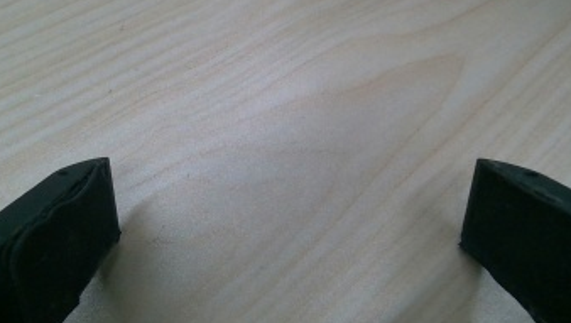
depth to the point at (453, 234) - 10.1 cm
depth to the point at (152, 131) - 10.9 cm
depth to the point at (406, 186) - 10.6 cm
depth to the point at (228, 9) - 13.2 cm
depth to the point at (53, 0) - 12.9 cm
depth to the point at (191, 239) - 9.6 cm
